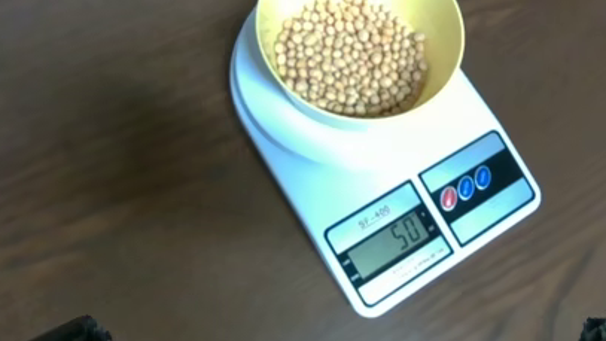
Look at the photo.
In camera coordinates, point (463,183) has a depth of 313 millimetres.
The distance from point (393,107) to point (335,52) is 51 millimetres.
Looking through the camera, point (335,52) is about 307 millimetres away.
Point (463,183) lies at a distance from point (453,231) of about 33 millimetres.
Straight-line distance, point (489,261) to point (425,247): 53 millimetres.
